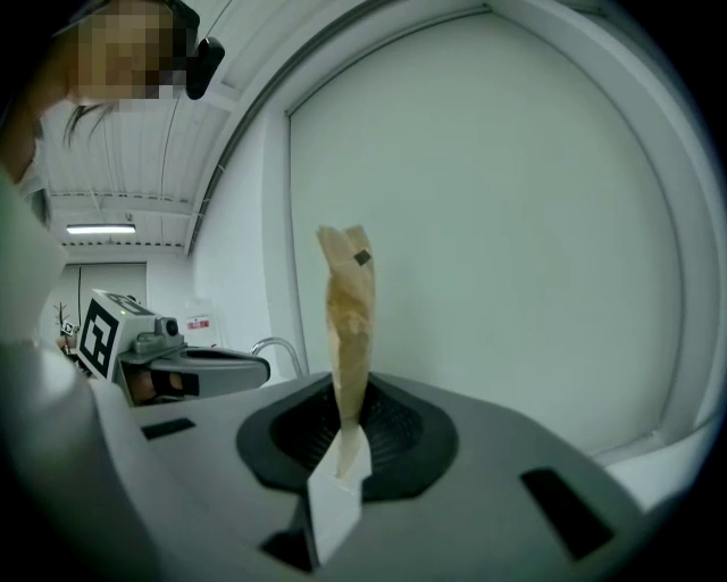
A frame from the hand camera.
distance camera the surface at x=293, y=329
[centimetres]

73.0 cm.

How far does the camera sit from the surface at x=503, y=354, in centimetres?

34.7 cm.

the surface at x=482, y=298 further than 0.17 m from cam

Yes.

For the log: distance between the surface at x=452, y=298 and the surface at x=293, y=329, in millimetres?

645 mm.

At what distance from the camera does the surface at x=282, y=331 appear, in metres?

0.683 m.

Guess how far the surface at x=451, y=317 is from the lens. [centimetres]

42.2 cm.

